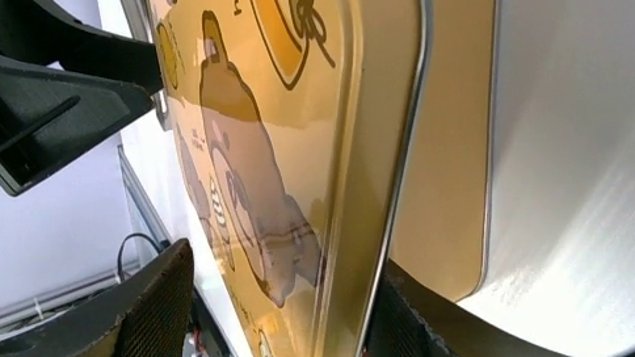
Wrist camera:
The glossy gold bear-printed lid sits eight centimetres from the gripper's fingertips.
